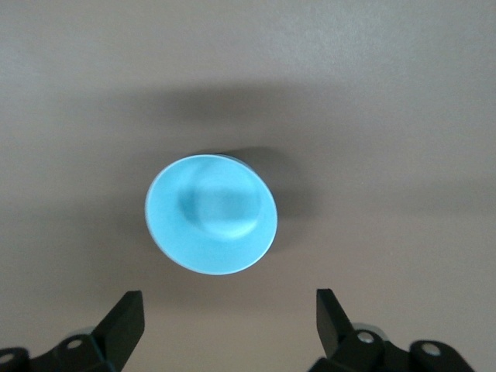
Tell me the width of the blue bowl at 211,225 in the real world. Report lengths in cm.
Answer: 11.8 centimetres
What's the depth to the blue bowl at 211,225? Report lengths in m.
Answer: 0.315 metres
